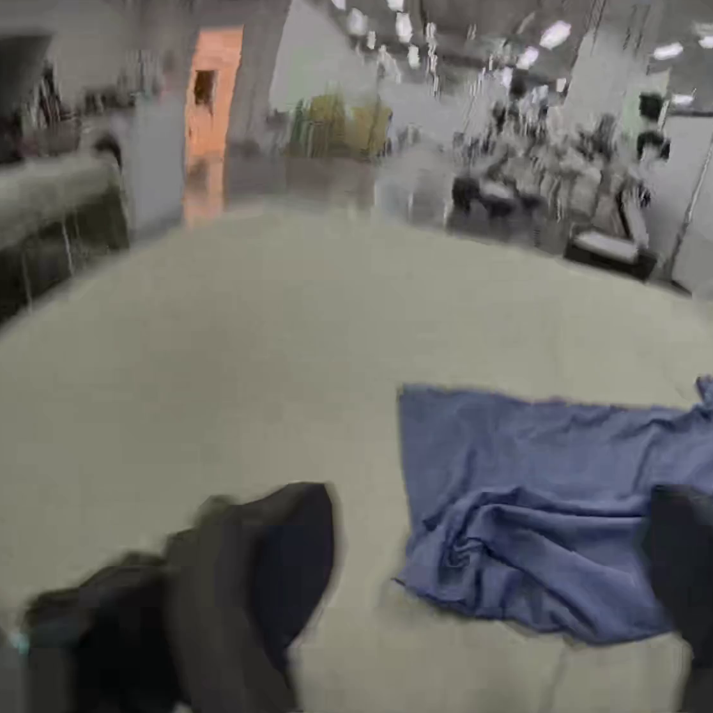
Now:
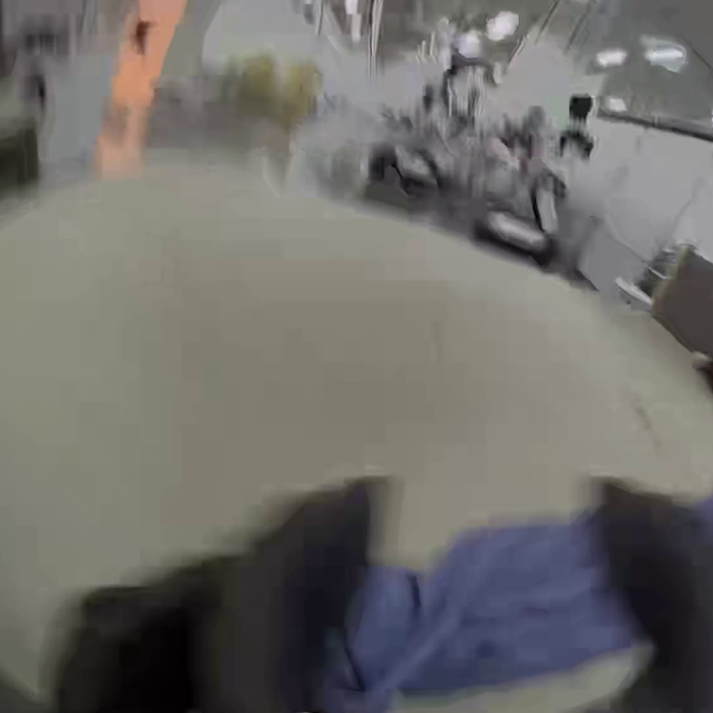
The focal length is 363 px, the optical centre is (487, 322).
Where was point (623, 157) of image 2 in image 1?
[701, 153]
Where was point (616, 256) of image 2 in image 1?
[710, 258]
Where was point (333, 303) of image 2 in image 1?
[442, 329]
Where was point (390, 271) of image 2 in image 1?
[492, 294]
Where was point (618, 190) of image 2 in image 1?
[702, 187]
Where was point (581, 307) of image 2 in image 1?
[683, 313]
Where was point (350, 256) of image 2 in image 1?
[451, 283]
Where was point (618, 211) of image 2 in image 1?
[705, 209]
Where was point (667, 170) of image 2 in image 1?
out of view
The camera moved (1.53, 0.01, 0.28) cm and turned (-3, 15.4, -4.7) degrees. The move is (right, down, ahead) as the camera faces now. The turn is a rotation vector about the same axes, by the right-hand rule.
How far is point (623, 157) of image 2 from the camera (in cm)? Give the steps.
In image 1: (701, 153)
Lens distortion: too large to triangulate
Depth ≈ 323.6 cm
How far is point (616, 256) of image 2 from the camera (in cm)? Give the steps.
In image 1: (710, 258)
Lens distortion: too large to triangulate
Depth ≈ 311.4 cm
